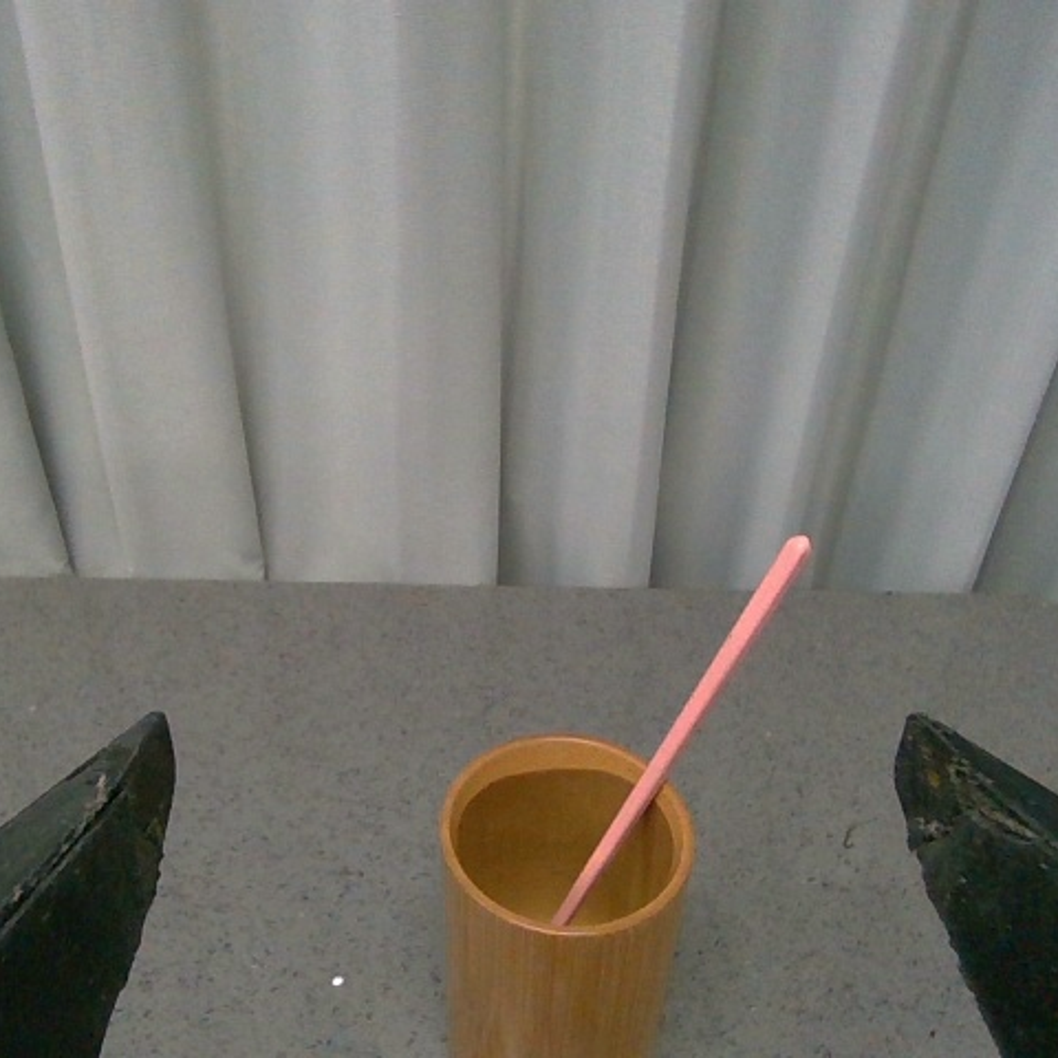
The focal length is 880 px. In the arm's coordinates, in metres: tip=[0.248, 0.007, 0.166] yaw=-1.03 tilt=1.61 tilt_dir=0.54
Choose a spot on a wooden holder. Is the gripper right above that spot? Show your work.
Wooden holder: at (567, 904)
Where the gripper would land: below the image
Offset right in the image: about 0.029 m
Offset up in the image: about 0.137 m
Image right, in the arm's axes = (cos(yaw), sin(yaw)) = (cos(-1.03), sin(-1.03)) = (0.515, -0.857)
Image up, in the arm's axes = (-sin(yaw), cos(yaw)) = (0.857, 0.515)
Move = offset right * image right + offset up * image up = 0.029 * (0.515, -0.857) + 0.137 * (0.857, 0.515) = (0.132, 0.046) m
New position = tip + move = (0.248, 0.007) + (0.132, 0.046) = (0.380, 0.053) m
Distance to move = sqrt(0.132^2 + 0.046^2) = 0.140 m
Lined up (within 0.02 m)? 0.140 >= 0.02, so no
